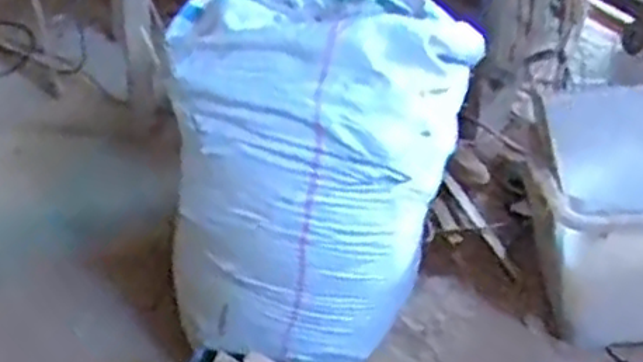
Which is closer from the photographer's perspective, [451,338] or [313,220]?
[313,220]

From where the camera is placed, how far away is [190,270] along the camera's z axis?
1552 millimetres

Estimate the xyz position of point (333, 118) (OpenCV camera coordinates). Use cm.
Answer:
(1.8, -9.6, 133.5)

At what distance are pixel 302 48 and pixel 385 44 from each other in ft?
0.421

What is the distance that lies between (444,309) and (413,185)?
40.5cm

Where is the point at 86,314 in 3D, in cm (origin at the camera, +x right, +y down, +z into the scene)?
(-45.2, 25.8, 169.4)

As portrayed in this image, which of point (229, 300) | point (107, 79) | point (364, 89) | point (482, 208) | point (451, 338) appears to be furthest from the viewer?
point (107, 79)

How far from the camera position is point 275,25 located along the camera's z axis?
1381mm

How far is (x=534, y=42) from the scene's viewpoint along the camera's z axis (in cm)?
242.3

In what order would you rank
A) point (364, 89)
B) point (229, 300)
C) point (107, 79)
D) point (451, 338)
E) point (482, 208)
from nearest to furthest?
point (364, 89)
point (229, 300)
point (451, 338)
point (482, 208)
point (107, 79)

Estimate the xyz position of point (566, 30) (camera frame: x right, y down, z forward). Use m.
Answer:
(0.702, -0.432, 2.474)

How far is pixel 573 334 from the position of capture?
1.891 meters

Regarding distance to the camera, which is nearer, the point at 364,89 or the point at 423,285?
the point at 364,89

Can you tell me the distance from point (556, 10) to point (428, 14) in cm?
84.5

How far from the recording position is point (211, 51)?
134.5cm

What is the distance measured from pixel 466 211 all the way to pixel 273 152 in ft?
2.626

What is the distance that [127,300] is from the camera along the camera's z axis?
5.474 ft

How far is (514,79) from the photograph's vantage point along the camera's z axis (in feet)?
7.176

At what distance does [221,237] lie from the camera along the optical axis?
1457 millimetres

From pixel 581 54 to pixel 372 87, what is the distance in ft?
4.936

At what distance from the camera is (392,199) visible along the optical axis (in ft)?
4.689

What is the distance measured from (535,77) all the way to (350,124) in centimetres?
99.5
